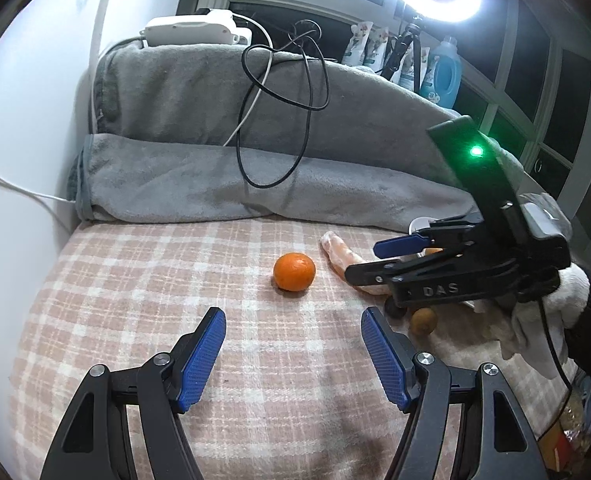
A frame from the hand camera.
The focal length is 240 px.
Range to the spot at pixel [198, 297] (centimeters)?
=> 18.3 cm
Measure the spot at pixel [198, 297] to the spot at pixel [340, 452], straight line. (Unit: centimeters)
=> 15.9 cm
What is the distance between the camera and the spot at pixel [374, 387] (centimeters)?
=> 15.1 cm
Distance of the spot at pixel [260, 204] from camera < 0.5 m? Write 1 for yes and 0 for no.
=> 1
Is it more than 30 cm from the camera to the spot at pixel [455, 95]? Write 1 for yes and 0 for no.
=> 1
